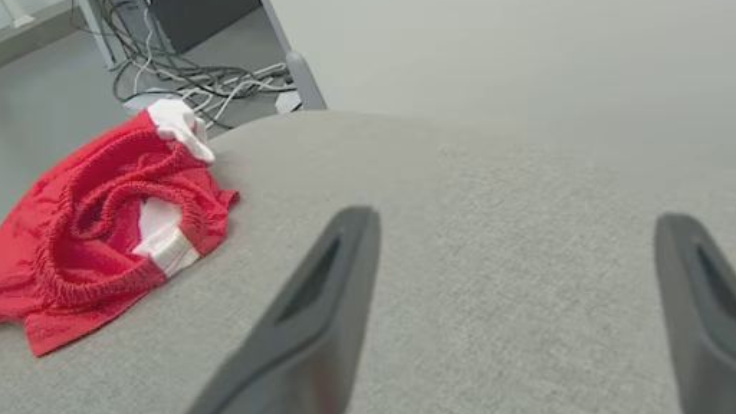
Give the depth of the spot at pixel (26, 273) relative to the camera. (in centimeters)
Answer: 41.4 cm
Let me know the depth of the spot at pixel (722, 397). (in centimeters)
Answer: 7.4 cm
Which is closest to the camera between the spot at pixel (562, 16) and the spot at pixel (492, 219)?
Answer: the spot at pixel (492, 219)
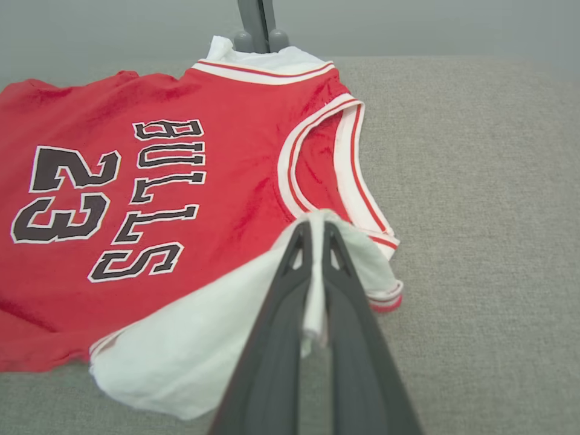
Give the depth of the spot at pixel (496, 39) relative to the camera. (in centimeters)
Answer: 51.7 cm
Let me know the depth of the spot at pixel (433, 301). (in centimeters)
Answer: 18.9 cm
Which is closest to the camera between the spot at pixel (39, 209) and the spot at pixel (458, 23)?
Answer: the spot at pixel (39, 209)
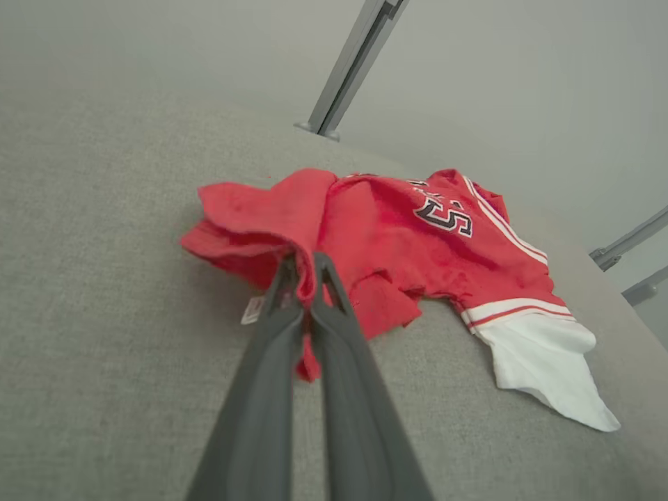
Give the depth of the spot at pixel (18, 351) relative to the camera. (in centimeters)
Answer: 13.6 cm
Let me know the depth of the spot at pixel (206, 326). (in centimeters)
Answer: 18.1 cm
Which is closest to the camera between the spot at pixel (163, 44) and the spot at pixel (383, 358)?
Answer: the spot at pixel (383, 358)
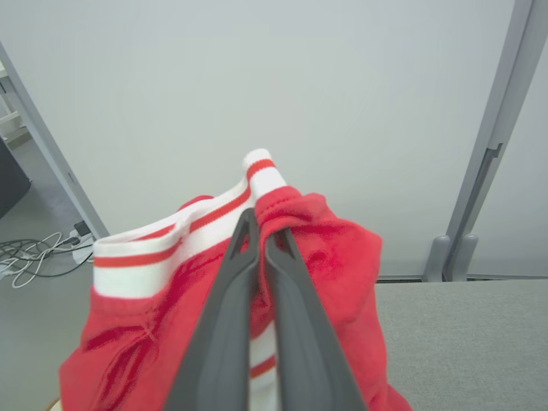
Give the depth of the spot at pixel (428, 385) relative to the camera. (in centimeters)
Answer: 36.7 cm
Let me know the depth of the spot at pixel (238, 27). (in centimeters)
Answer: 49.2 cm
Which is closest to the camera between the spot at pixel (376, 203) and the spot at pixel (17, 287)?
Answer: the spot at pixel (376, 203)
